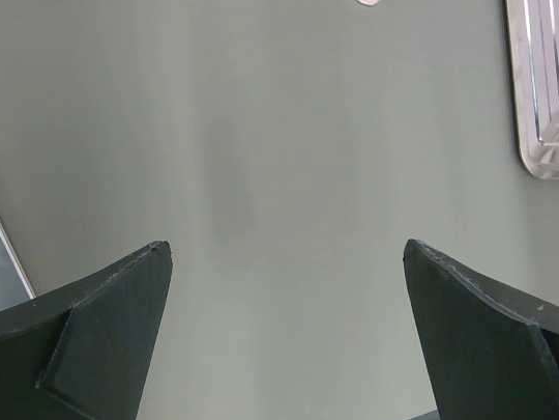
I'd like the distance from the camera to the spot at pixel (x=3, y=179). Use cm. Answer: Approx. 27.4 cm
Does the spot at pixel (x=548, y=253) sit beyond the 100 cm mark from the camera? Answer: No
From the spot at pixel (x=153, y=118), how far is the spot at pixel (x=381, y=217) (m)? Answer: Approx. 0.220 m
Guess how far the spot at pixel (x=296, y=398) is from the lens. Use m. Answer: Approx. 0.345 m
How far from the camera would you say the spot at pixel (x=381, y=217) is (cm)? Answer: Approx. 38.1 cm
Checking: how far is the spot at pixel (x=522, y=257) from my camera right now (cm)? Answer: Approx. 44.6 cm
